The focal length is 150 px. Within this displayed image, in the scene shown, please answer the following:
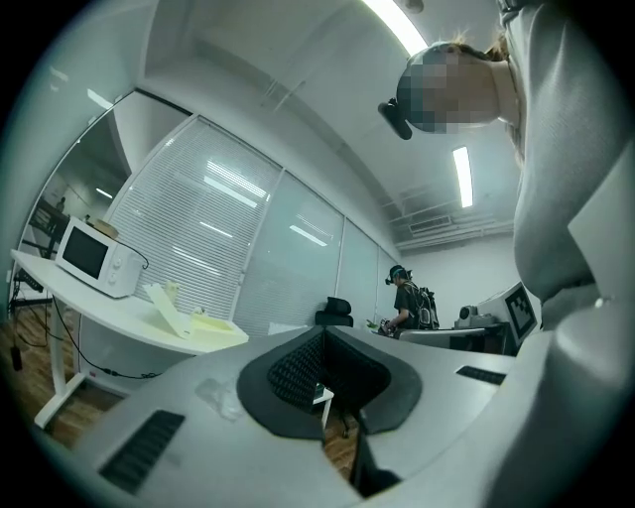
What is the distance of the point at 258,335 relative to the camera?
3.586 ft

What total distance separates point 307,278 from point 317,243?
0.440 meters

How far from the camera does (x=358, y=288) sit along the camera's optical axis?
2.177 m

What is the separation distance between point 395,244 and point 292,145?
10.505ft

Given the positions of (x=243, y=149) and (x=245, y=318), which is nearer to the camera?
(x=245, y=318)

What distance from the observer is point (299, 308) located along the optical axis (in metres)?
1.419

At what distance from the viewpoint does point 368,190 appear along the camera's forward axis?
3016mm

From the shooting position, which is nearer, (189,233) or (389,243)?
(189,233)

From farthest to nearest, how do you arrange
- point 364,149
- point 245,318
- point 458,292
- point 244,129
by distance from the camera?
point 458,292, point 364,149, point 244,129, point 245,318

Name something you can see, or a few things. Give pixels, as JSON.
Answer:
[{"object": "raised lid", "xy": [170, 311]}, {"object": "table", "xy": [133, 315]}]

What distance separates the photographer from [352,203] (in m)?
2.458

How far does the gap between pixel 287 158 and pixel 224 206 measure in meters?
0.998

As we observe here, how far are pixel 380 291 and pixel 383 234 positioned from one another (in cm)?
126.7

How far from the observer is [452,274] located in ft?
8.665

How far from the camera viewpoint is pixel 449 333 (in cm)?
10.4

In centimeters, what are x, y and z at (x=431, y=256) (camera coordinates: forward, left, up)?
(316.4, -266.6, -10.6)

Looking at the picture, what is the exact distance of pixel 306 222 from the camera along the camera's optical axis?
1.681m

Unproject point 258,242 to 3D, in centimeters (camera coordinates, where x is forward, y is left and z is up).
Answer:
(125.1, 54.9, 8.4)
